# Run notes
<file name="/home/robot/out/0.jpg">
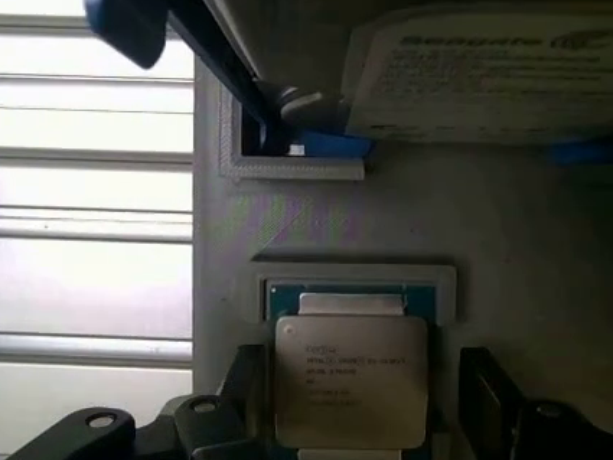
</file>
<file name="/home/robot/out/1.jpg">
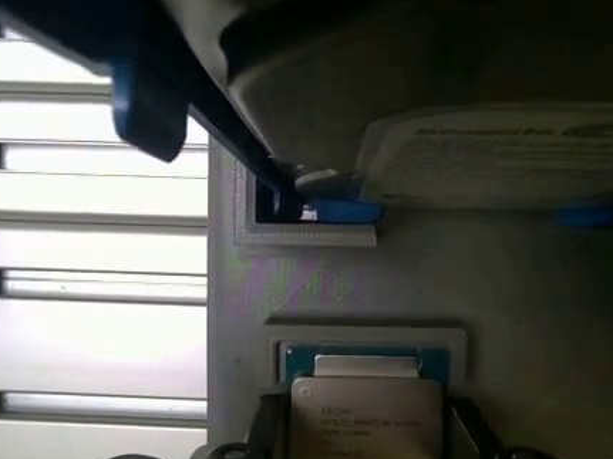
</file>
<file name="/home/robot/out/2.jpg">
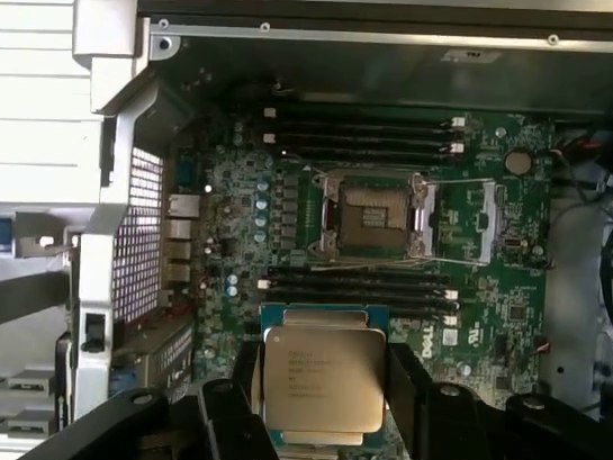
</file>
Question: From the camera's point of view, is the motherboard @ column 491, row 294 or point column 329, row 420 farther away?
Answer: the motherboard @ column 491, row 294

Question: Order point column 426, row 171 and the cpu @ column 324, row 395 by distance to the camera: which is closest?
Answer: the cpu @ column 324, row 395

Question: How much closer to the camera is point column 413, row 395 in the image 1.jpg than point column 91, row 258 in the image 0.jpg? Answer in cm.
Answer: 3.5 centimetres

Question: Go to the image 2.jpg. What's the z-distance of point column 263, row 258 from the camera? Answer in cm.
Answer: about 36.7 centimetres

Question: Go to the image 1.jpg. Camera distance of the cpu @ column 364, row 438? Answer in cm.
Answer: about 14.3 centimetres

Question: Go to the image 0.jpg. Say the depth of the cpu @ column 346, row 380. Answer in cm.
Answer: about 15.7 centimetres

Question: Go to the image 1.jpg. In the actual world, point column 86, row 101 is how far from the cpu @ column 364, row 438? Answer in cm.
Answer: about 13.0 centimetres

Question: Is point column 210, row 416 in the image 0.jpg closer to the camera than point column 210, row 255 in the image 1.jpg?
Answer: yes

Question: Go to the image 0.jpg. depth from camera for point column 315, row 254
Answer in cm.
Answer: about 16.6 centimetres

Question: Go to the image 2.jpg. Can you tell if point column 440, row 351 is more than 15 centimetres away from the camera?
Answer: yes

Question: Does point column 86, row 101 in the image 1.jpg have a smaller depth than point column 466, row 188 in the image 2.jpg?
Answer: yes

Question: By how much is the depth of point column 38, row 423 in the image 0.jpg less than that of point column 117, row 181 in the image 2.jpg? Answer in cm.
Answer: 4.7 centimetres

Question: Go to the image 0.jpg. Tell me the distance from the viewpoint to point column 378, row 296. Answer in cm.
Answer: about 15.8 centimetres

